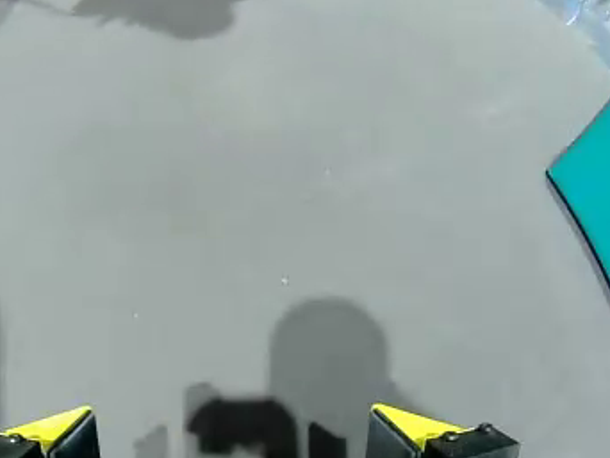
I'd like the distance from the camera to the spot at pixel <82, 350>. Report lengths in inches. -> The camera is 8.1 inches from the spot at pixel <82, 350>.
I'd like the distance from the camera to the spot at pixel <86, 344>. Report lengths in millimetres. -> It's 208 millimetres away.
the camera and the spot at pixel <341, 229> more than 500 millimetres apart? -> Nope.
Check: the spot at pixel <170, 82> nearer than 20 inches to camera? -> Yep.
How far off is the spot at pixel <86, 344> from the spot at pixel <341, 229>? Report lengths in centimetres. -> Roughly 18.8 centimetres in a straight line.
